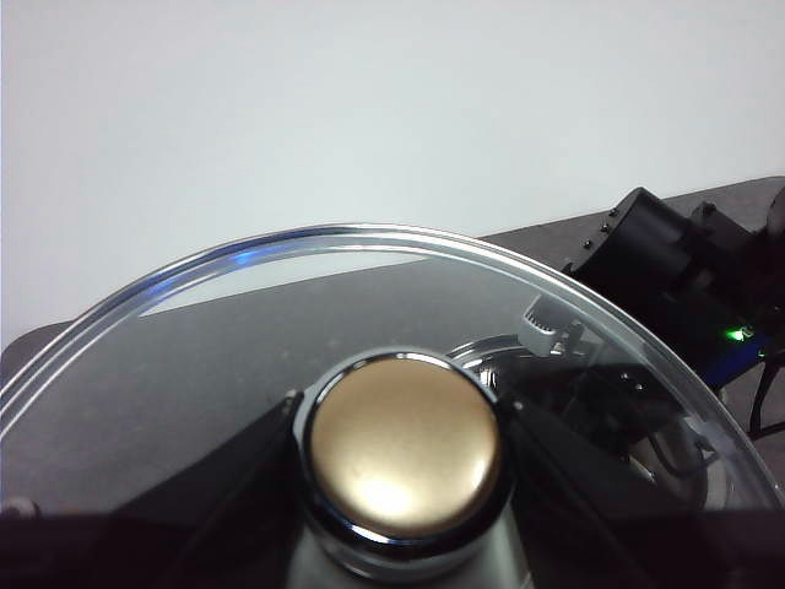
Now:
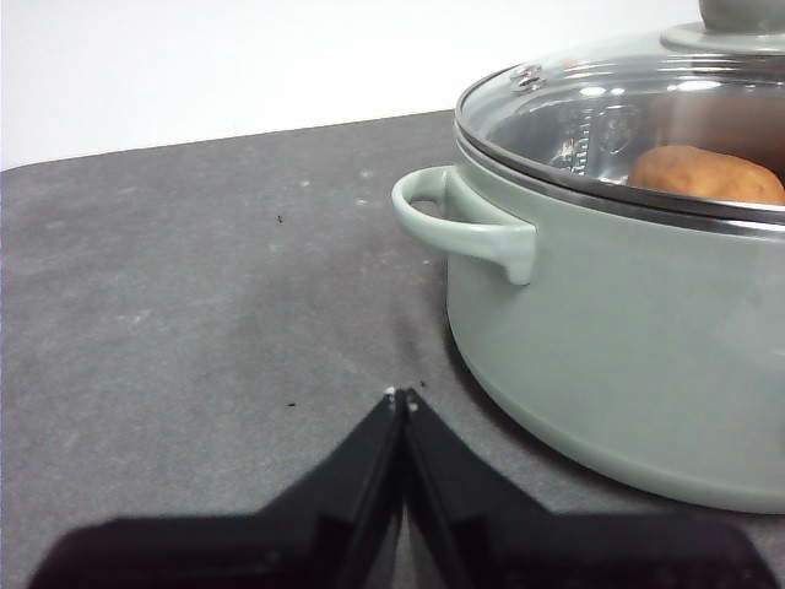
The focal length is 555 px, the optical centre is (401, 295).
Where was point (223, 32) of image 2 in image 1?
[212, 224]
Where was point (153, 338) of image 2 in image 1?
hidden
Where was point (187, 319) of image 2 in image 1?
hidden
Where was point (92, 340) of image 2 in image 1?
hidden
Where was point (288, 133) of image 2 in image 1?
[267, 292]
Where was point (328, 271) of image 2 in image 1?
hidden
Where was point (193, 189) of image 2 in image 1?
[196, 368]
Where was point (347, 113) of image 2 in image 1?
[315, 270]
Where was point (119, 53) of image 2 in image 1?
[126, 246]
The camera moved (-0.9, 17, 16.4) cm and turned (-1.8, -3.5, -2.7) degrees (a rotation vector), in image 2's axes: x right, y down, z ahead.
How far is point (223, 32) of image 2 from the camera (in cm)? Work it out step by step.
Match in image 1: (212, 224)
Lens distortion: small
Corrected for the turn = (212, 224) rotated by (1.8, 3.5, 2.7) degrees = (252, 200)
Shift in y = 200 - 32 = 168 px
Pixels from centre = 200 - 295 = -95 px
Depth = (focal length * move down - pixels from centre * move ahead) / shift = (555 * 17 - (-95) * 16.4) / 168 = (9435 - (-1558)) / 168 = 10993 / 168 = 65.4 cm
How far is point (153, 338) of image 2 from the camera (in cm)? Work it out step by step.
Match in image 1: hidden, so can't triangulate
Depth ≈ 36.0 cm
